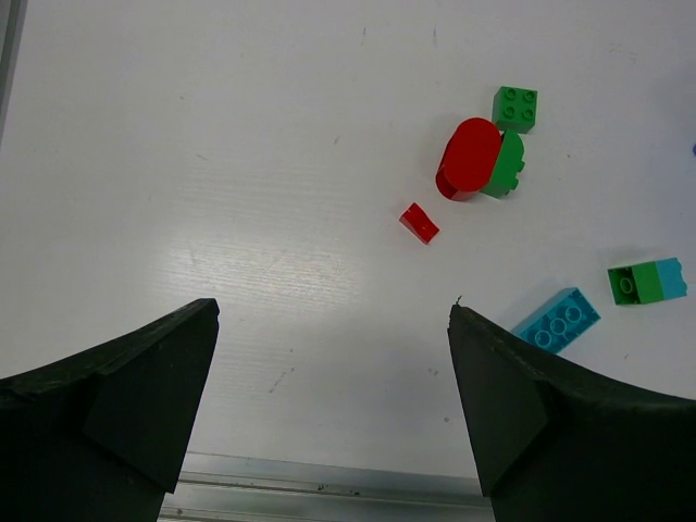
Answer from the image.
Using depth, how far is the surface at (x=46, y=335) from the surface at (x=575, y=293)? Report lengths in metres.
~0.435 metres
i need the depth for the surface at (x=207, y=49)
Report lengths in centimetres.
~38.0 centimetres
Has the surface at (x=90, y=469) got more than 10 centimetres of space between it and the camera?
nope
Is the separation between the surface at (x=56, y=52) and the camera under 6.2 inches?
nope
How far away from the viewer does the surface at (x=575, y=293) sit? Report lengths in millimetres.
~342 millimetres
